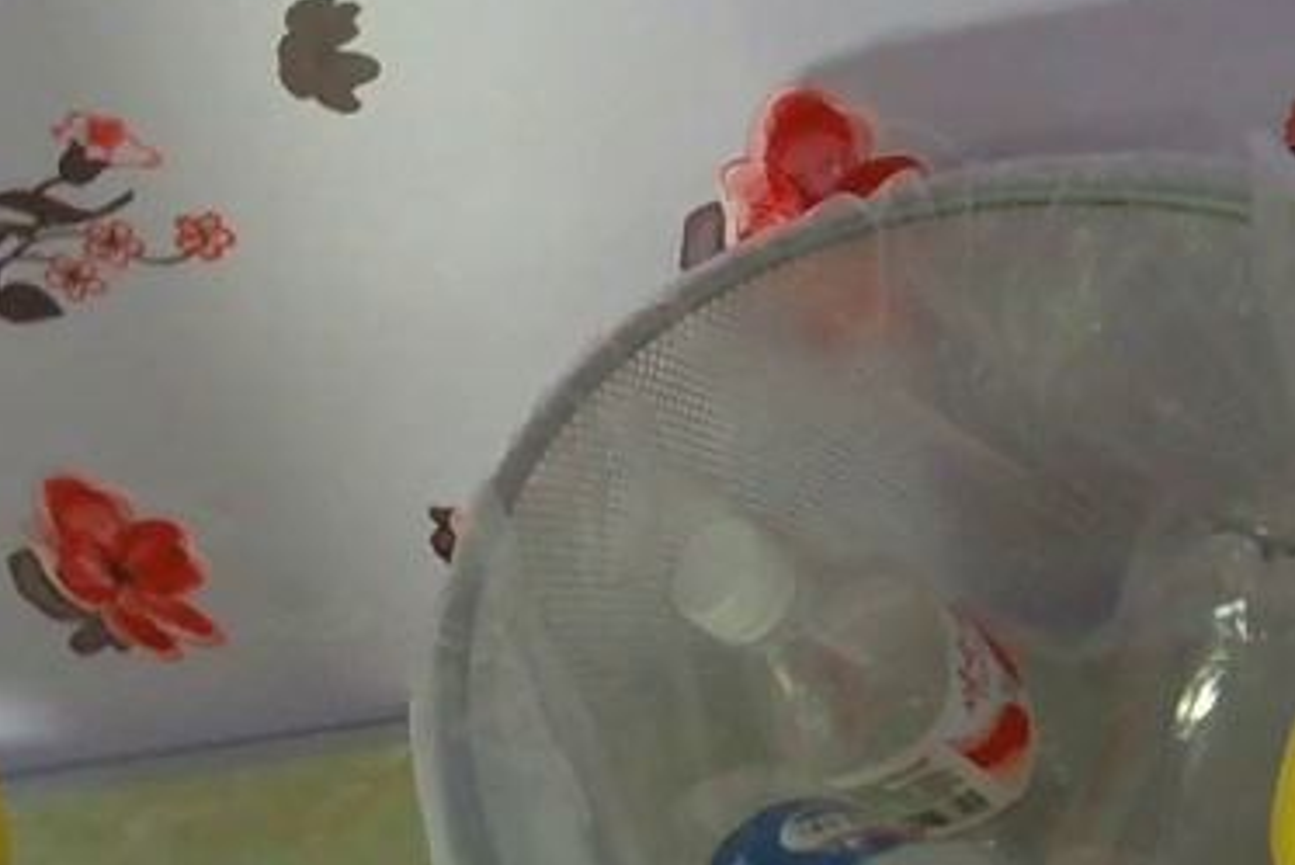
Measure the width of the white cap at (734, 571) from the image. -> About 3.1 centimeters
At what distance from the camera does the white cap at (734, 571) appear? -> About 36.6 centimeters
